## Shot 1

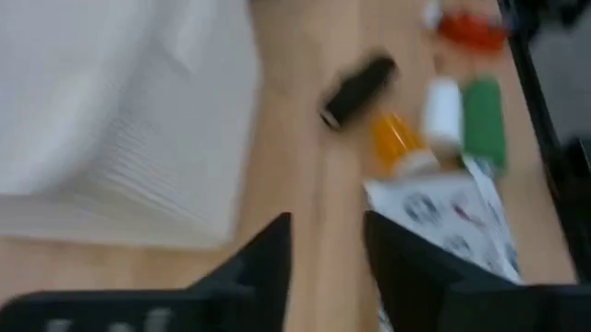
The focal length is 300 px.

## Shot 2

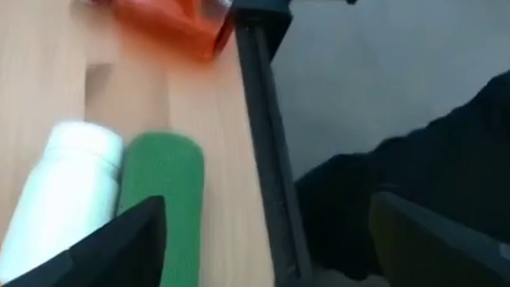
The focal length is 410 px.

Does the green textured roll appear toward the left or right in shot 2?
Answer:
left
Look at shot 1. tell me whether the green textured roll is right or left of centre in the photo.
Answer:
right
